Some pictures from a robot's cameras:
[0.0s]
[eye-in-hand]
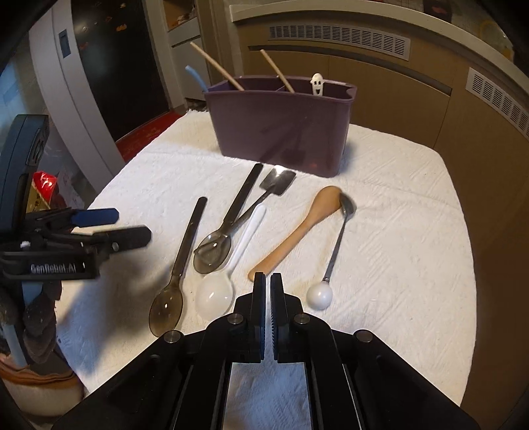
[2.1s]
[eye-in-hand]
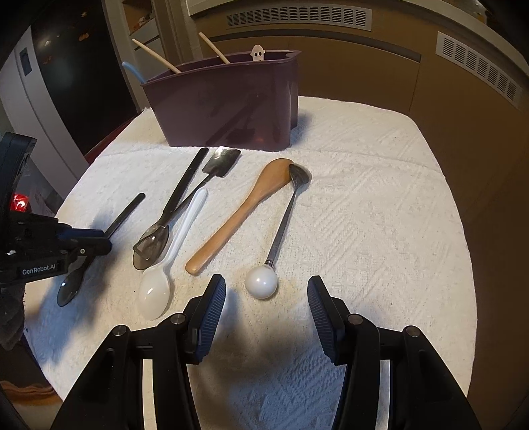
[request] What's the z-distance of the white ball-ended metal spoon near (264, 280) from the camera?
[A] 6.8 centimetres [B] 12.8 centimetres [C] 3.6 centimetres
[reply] [B]
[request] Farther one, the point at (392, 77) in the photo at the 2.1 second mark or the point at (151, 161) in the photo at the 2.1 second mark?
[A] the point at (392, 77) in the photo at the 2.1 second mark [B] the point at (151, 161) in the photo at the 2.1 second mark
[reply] [A]
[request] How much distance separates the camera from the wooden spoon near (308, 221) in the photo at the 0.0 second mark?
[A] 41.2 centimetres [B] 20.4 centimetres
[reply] [B]
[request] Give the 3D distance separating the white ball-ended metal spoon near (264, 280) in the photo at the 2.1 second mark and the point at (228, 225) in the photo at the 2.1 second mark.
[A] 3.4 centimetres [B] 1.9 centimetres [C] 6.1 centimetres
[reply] [C]
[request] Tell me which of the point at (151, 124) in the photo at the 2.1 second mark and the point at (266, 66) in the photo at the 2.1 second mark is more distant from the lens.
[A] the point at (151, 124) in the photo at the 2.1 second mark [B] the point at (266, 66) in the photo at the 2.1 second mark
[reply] [A]
